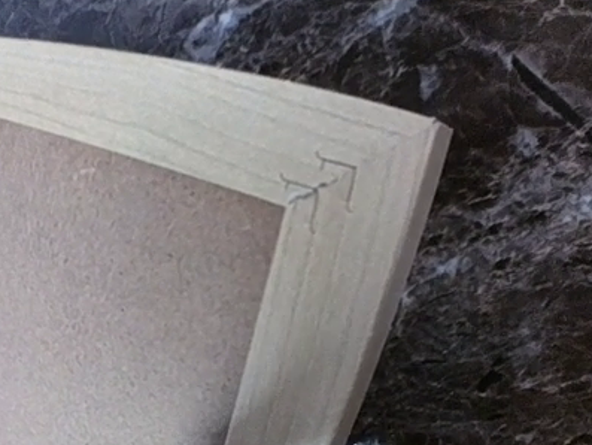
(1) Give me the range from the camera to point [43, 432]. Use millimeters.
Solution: About 121 millimeters
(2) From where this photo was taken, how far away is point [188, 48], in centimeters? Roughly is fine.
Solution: About 11 centimeters
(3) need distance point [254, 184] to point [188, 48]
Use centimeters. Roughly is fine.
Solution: About 4 centimeters
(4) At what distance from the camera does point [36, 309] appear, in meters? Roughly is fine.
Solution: About 0.12 meters
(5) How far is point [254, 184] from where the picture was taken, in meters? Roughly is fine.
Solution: About 0.08 meters
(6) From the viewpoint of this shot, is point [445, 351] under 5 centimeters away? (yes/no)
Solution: No
